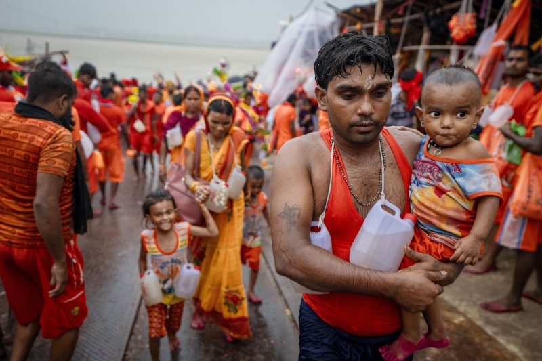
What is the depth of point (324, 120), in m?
6.129
